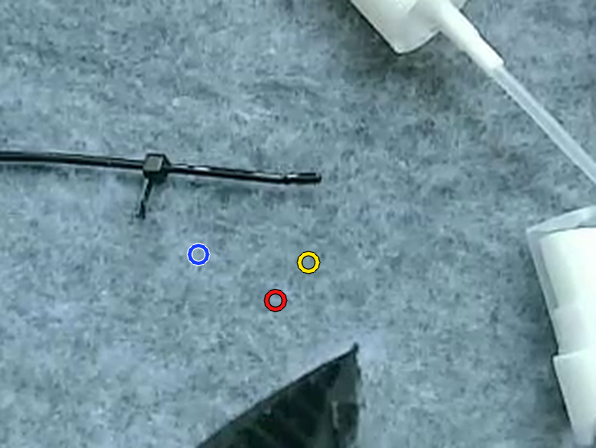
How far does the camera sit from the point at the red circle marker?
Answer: about 17.3 centimeters
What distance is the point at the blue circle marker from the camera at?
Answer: about 17.8 centimeters
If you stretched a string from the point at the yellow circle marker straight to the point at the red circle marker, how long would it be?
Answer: about 1.0 centimeters
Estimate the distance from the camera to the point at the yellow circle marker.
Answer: about 17.3 centimeters
